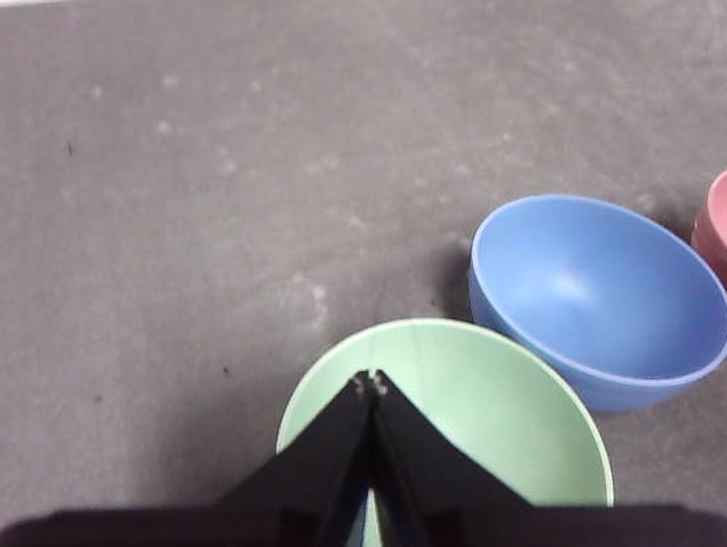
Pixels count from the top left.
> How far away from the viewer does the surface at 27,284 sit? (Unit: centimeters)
around 41.3 centimeters
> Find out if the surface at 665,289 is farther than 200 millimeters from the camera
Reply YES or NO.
YES
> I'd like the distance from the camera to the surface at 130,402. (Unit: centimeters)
around 36.0 centimeters
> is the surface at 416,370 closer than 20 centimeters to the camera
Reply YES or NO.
NO
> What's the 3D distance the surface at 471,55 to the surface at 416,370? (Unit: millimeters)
around 440 millimeters
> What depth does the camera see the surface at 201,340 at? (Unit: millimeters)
around 391 millimeters
